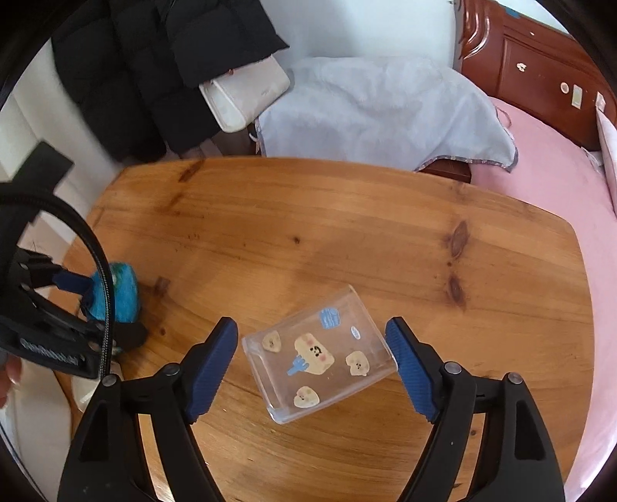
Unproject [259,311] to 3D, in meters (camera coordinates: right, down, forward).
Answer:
(-0.027, 0.030, 0.134)

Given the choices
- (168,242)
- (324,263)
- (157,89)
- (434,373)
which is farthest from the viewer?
(157,89)

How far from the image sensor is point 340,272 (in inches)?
5.44

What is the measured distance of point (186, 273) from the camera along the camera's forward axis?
0.158 meters

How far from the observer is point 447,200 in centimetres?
15.1

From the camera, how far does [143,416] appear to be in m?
0.106

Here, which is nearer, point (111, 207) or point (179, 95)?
point (111, 207)

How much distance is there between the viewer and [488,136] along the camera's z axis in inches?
11.61

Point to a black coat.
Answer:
(154,69)

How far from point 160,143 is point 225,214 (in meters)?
0.452

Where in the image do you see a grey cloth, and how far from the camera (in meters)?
[378, 112], 0.376 meters

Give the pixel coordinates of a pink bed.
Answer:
(559, 161)

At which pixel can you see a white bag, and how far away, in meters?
(243, 92), 0.352 meters

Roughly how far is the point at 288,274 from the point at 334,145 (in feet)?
1.150

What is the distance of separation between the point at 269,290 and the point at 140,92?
0.474 m

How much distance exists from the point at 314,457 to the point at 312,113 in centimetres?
48.5

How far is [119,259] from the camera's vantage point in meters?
0.182

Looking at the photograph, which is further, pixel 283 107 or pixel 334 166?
pixel 283 107

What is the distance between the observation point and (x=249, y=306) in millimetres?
137

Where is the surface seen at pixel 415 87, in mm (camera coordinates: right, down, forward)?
(212, -331, 332)

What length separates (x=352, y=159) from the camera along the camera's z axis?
41.1cm
